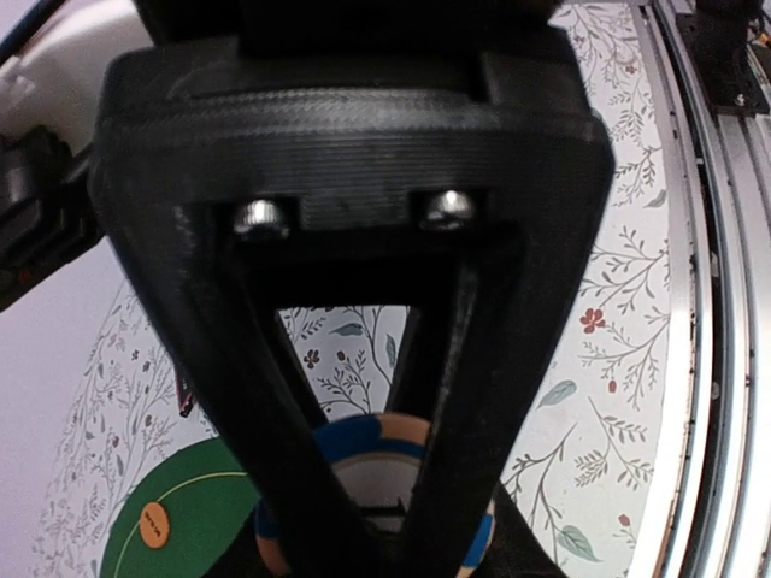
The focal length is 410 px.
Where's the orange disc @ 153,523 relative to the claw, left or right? left
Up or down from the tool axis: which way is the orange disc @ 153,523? down
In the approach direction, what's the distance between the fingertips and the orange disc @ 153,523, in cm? 12.4 cm
